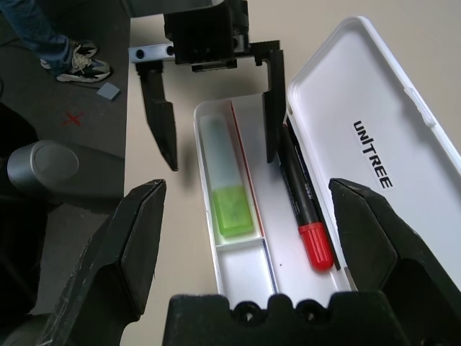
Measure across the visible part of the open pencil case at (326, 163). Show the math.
Actual size ≈ 16.9 cm
Endpoints: (202, 181), (453, 145)
Size in the image = √((453 - 202)² + (181 - 145)²) = 254 px
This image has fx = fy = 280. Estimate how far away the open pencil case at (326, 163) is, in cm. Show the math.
Distance from the camera = focal length × actual size / size in the image = 280 × 16.9 / 254 = 18.6 cm
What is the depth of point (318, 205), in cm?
21.1
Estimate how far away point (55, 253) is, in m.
0.917
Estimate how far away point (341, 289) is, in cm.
19.2
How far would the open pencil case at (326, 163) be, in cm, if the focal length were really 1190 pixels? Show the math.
Distance from the camera = focal length × actual size / size in the image = 1190 × 16.9 / 254 = 79.2 cm
